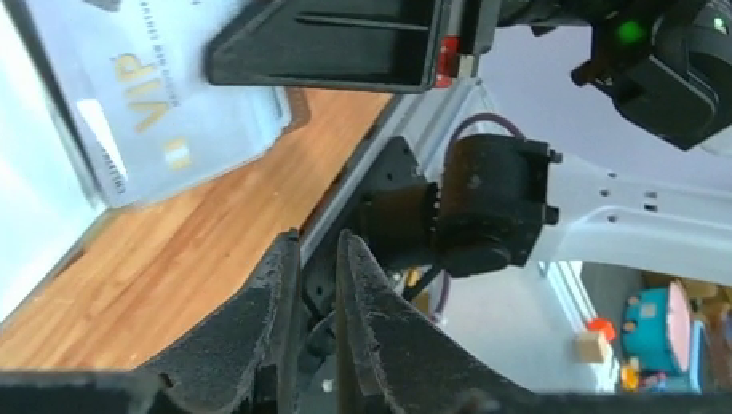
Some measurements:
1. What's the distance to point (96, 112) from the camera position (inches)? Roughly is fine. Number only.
8
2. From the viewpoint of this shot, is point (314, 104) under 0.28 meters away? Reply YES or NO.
NO.
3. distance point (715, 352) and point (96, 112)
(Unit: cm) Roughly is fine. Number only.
434
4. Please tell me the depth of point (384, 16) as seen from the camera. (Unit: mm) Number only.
247
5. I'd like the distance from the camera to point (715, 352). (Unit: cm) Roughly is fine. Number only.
397
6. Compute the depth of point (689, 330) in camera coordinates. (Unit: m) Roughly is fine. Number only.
3.86
